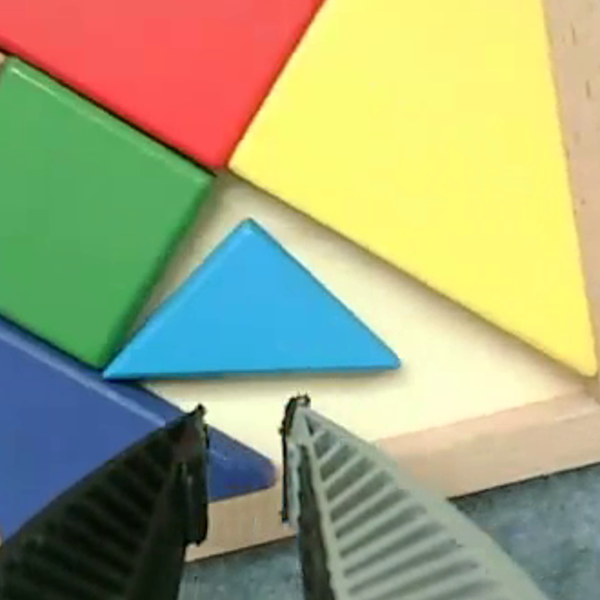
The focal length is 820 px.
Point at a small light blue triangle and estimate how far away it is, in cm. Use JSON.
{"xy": [250, 319], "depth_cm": 12.9}
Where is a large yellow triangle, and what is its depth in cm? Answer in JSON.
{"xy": [435, 133], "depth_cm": 12.1}
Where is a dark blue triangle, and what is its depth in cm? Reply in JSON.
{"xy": [42, 417], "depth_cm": 13.4}
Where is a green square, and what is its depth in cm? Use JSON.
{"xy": [57, 215], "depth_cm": 12.5}
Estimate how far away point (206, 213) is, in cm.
13.1
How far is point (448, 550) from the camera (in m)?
0.094
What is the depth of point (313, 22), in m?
0.118
